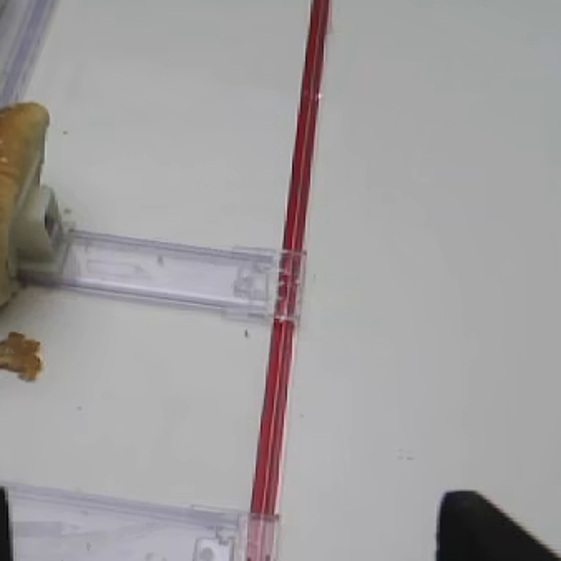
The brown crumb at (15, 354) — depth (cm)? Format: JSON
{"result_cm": 36.6}
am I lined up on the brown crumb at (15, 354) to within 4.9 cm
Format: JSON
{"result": false}
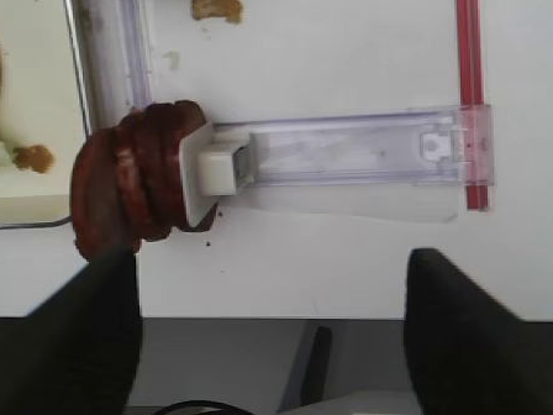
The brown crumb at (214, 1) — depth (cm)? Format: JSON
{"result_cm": 29.7}
